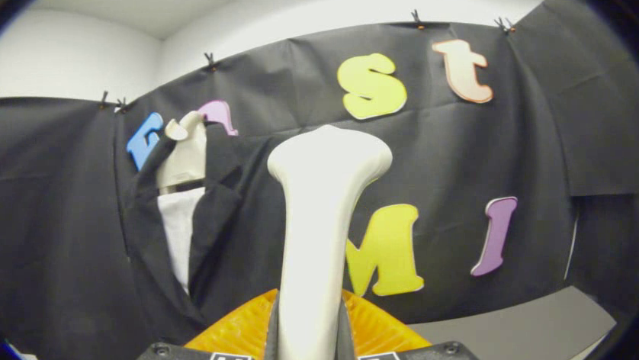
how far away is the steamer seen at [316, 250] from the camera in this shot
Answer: 12.4 cm.
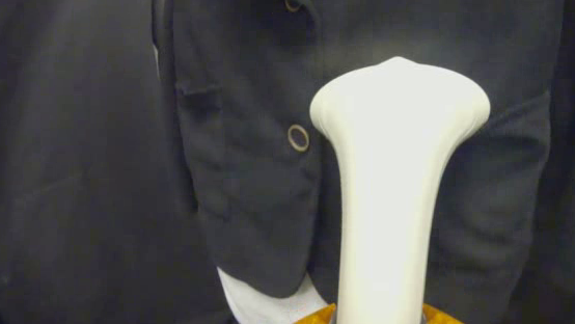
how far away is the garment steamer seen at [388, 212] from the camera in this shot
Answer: 12.7 cm.
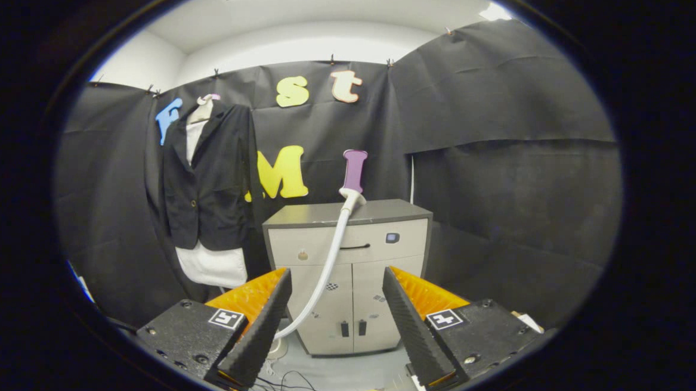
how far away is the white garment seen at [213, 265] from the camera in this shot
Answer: 53.0 cm.
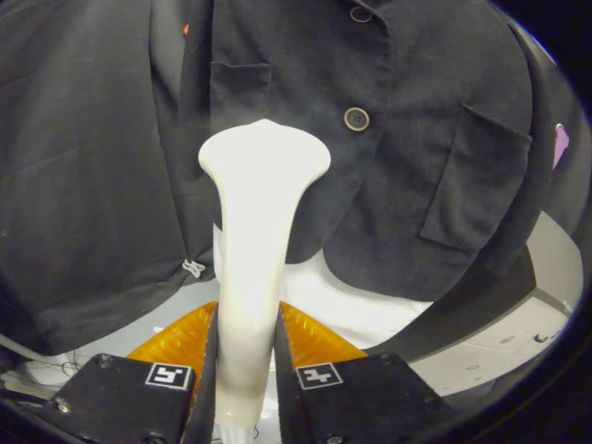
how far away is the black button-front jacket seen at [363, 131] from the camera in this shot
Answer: 18.5 cm.
